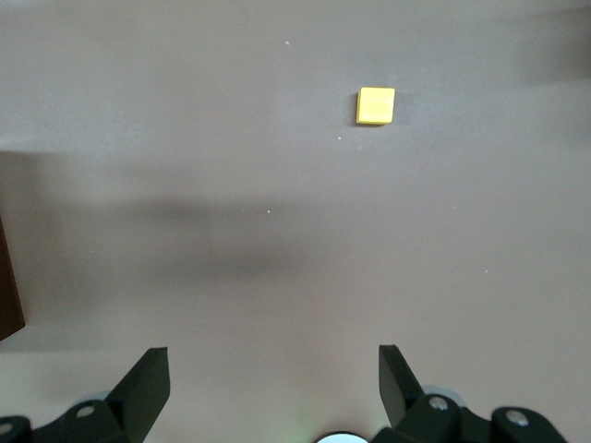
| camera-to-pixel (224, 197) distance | 62.8 cm |
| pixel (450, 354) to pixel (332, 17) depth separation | 9.8 cm |
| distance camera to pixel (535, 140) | 56.4 cm |
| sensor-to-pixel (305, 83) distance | 57.8 cm |
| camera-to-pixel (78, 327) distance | 70.9 cm |
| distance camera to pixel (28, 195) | 65.9 cm |
